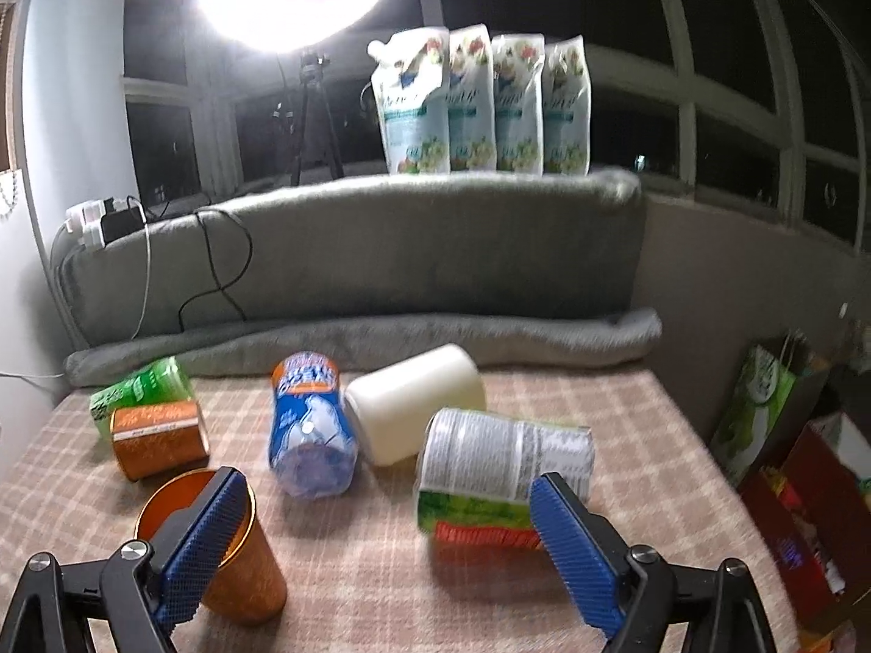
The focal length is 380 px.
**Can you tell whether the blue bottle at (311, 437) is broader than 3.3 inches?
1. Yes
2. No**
2. No

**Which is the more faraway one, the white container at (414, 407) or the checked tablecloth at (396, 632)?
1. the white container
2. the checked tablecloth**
1. the white container

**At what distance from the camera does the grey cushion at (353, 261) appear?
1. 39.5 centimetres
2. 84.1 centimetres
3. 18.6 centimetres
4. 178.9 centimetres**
1. 39.5 centimetres

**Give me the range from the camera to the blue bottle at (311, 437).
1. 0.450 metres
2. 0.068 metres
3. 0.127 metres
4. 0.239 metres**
4. 0.239 metres

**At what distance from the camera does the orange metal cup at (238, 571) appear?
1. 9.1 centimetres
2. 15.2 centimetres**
2. 15.2 centimetres

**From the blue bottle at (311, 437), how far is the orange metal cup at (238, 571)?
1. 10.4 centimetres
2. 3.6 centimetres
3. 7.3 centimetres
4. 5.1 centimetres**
1. 10.4 centimetres

